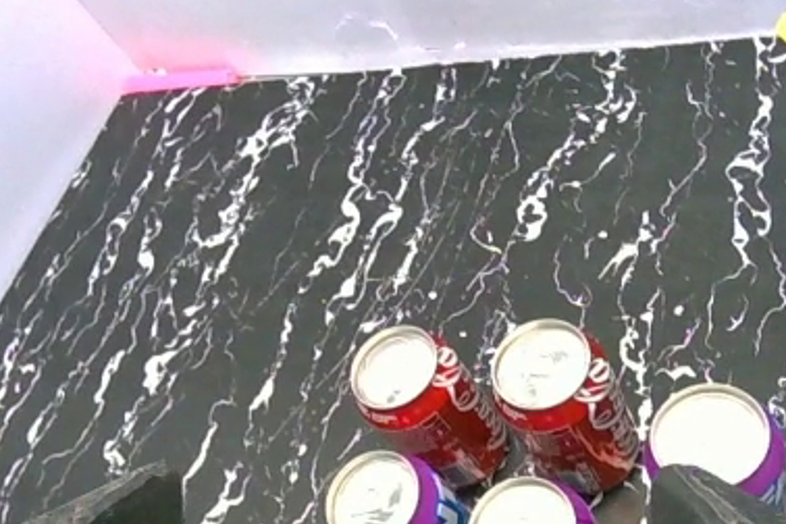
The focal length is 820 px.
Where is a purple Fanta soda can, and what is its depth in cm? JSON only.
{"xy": [712, 429], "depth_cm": 37.8}
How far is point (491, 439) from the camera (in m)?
0.515
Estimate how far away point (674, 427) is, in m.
0.385
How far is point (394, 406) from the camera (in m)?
0.450
